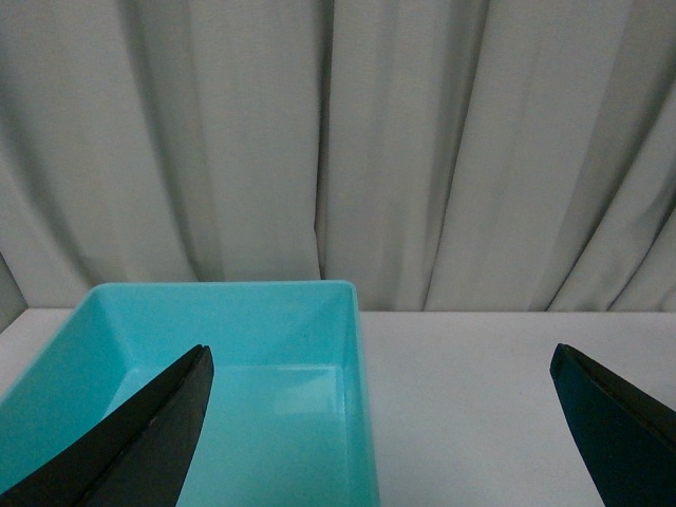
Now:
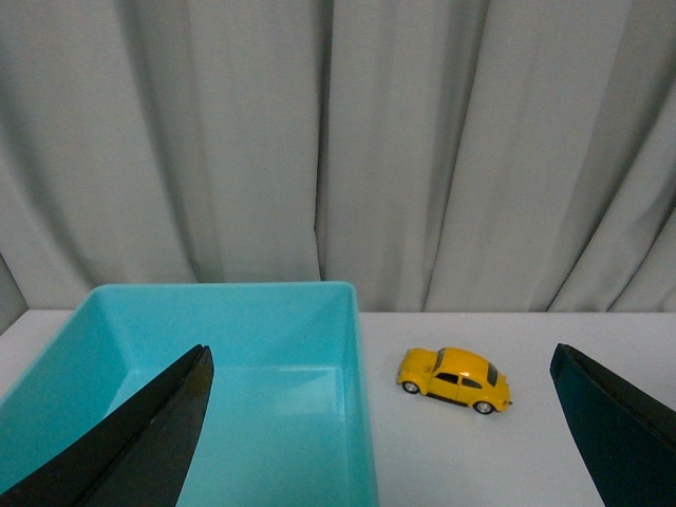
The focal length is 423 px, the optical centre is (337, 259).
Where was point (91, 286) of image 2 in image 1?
[90, 285]
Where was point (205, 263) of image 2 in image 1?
[205, 262]
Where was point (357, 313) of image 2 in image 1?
[357, 312]
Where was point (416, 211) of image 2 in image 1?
[416, 210]
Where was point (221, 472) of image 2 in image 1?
[220, 471]
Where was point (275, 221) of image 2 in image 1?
[275, 220]
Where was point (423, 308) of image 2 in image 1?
[423, 308]
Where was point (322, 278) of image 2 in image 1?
[322, 277]
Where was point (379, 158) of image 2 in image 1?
[379, 157]
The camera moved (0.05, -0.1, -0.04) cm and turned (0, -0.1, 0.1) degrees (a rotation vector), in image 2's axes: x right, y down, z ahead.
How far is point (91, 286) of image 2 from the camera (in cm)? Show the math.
In image 1: (90, 285)
Lens distortion: small
With the camera's turn undone = (90, 285) rotated by (0, 0.1, -0.1) degrees = (91, 285)
Parallax in y = 285 − 286 = -1 px, too small to triangulate
Depth by eye ≈ 50.5 cm
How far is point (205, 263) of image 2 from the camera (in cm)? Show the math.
In image 1: (205, 262)
Lens distortion: small
With the camera's turn undone = (205, 262) rotated by (0, 0.1, -0.1) degrees = (206, 262)
Parallax in x = 206 − 205 = 1 px, too small to triangulate
Depth by eye ≈ 48.7 cm
